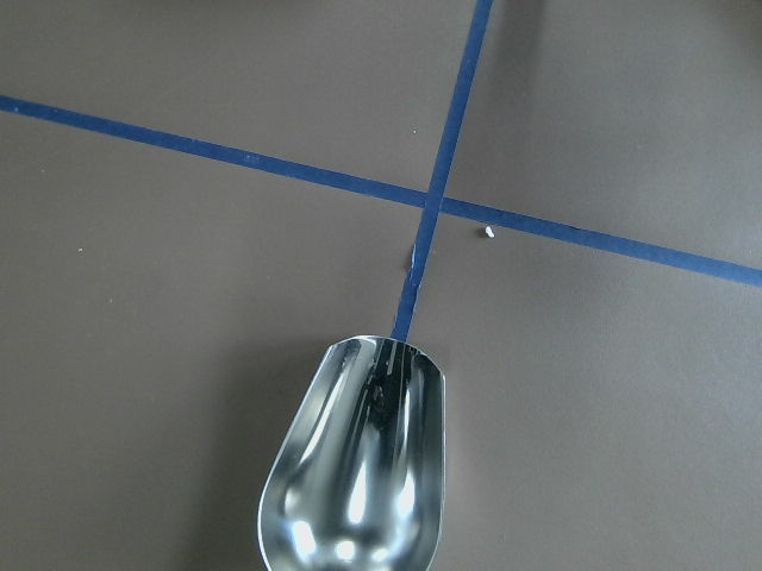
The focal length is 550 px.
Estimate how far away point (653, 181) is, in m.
0.34
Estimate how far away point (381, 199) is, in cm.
34.8
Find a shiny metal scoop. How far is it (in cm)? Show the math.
Pixel: (353, 496)
Edges: (279, 453), (443, 453)
Span in the image = 443 - 279 = 164 px
True span ≈ 9.3 cm
Depth = focal length × true span / span in the image = 550 × 9.3 / 164 = 31.2 cm
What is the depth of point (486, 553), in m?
0.32
